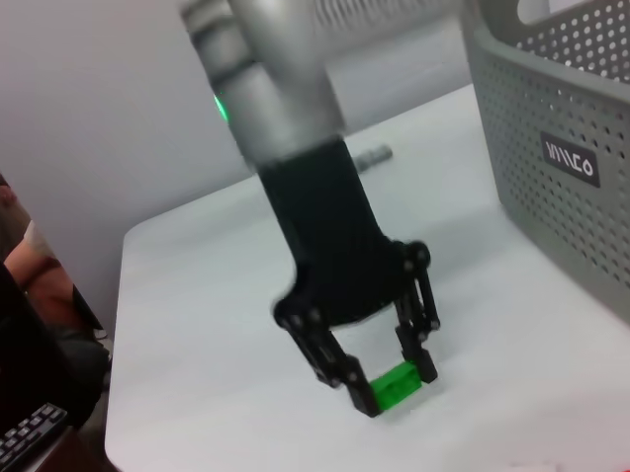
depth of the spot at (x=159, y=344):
51.2cm
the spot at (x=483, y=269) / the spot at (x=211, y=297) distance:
24.2cm
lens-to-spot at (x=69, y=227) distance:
74.0cm
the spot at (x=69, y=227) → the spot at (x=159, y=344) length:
30.0cm
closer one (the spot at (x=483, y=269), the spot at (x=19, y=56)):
the spot at (x=483, y=269)
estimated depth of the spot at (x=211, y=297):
54.7cm
